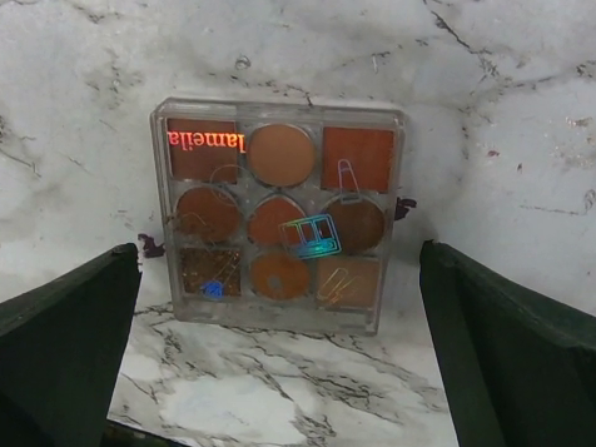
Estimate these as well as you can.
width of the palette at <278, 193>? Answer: ~7 centimeters
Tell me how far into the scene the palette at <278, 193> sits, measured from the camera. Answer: ~14 centimeters
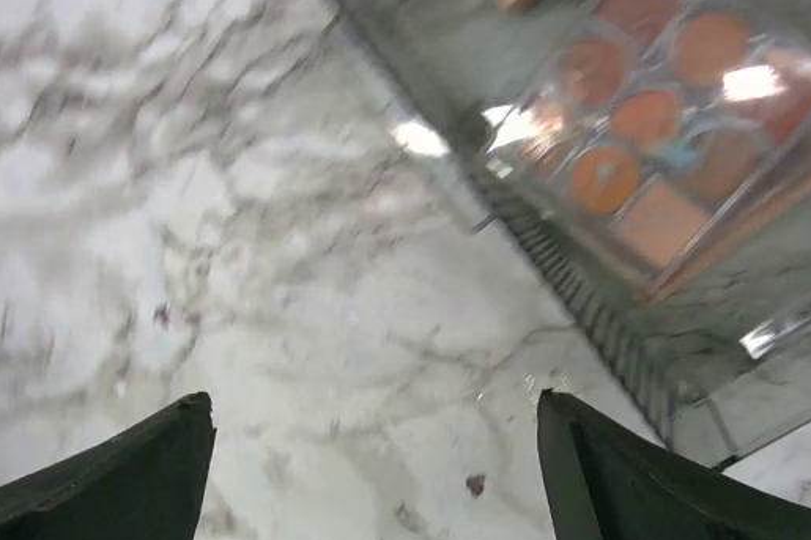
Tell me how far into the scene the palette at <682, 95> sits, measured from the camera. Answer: ~16 centimeters
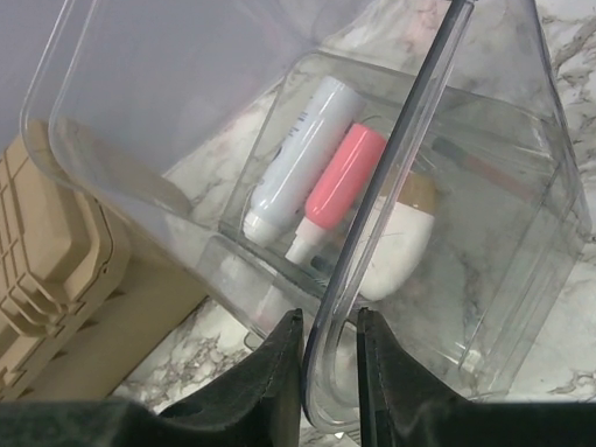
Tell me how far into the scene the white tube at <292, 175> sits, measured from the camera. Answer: ~38 centimeters
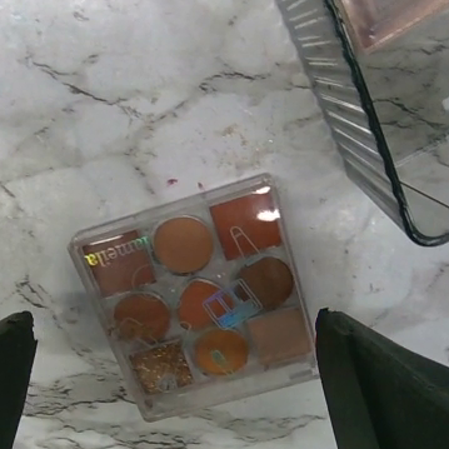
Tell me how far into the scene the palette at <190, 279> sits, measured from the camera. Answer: ~16 centimeters
